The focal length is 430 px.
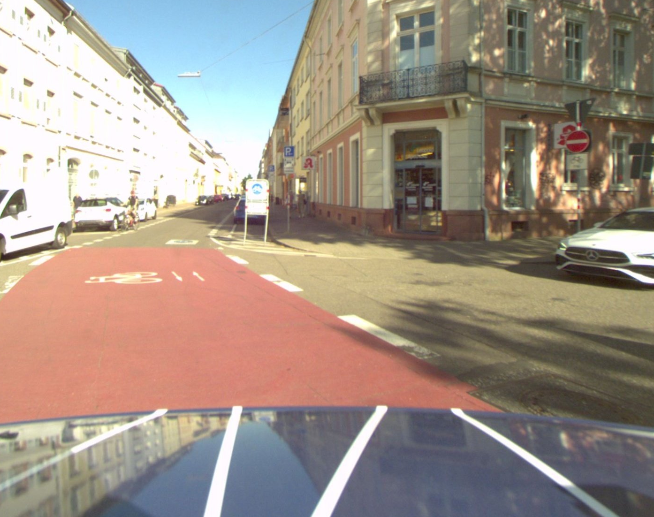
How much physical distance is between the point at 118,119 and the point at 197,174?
144 ft

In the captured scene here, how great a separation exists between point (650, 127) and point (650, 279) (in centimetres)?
1286

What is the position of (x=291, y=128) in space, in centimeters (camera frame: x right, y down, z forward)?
(-391, -1364, 4381)

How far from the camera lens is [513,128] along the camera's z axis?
14.3 metres

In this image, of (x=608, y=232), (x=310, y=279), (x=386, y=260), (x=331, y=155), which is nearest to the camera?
(x=310, y=279)

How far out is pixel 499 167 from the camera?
14.2 metres

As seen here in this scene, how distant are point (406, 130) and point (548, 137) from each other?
466cm

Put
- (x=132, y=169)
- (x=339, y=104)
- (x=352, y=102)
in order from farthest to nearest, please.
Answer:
1. (x=132, y=169)
2. (x=339, y=104)
3. (x=352, y=102)

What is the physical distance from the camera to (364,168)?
49.0 feet

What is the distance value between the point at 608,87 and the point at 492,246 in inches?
312

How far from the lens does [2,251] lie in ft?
28.0

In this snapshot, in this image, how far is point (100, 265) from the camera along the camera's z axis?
9.40 meters

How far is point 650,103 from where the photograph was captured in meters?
18.0

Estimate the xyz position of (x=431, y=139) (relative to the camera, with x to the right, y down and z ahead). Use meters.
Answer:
(3.97, -4.78, 17.66)

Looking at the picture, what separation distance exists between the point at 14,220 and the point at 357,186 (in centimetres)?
1221

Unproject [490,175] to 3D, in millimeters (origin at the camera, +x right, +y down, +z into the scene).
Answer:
(4738, -2603, 14019)

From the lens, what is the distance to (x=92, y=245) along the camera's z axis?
13061 millimetres

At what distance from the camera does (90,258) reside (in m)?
10.3

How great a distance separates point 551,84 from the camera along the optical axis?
14.9 m

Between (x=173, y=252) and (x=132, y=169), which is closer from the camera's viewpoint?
(x=173, y=252)

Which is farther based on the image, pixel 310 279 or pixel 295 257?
pixel 295 257

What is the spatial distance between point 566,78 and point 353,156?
7276 millimetres

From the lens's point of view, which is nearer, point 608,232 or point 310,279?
point 310,279
